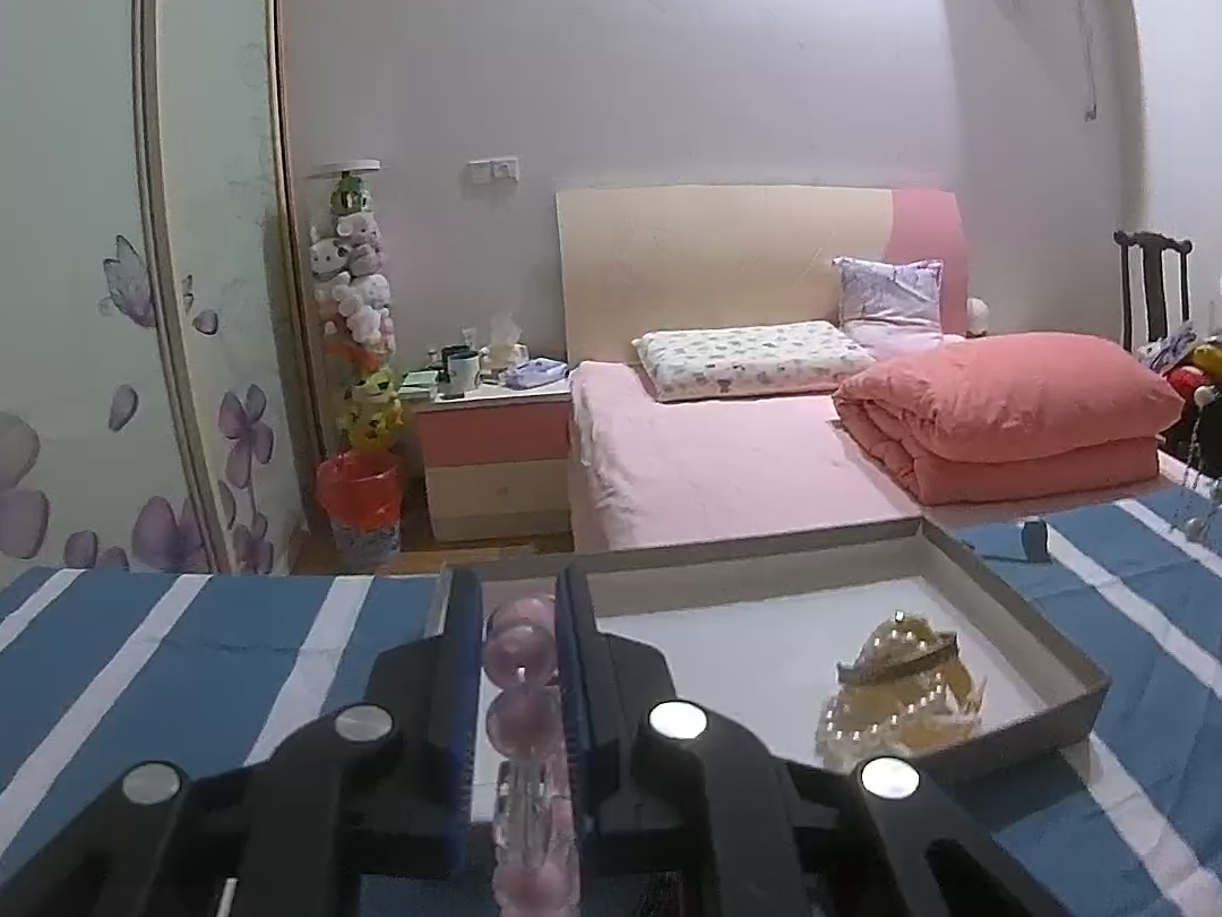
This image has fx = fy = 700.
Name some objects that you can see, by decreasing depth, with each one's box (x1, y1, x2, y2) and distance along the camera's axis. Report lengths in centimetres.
1. nightstand: [410, 380, 570, 542], 200.9 cm
2. white patterned pillow: [834, 257, 944, 331], 200.7 cm
3. red trash bin: [317, 452, 402, 571], 193.4 cm
4. white patterned pillow: [634, 320, 874, 402], 180.1 cm
5. pink bed: [570, 361, 1100, 551], 139.8 cm
6. folded pink quilt: [836, 332, 1182, 505], 101.7 cm
7. white shallow box: [473, 517, 1109, 820], 36.8 cm

